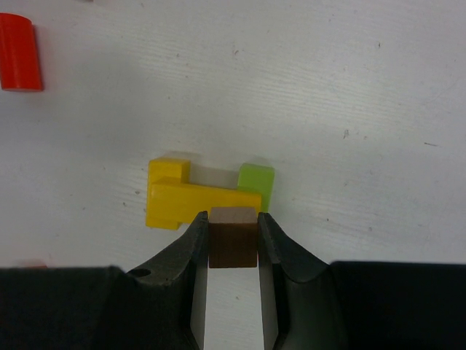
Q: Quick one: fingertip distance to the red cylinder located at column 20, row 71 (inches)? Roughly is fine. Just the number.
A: 8
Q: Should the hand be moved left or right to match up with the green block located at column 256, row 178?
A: right
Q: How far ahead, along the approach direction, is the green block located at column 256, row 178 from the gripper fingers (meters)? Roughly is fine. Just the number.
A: 0.04
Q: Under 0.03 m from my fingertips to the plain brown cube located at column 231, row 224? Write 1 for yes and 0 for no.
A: 1
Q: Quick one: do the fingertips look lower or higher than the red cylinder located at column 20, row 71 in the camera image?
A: lower
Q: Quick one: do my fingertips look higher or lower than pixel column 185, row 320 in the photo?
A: higher
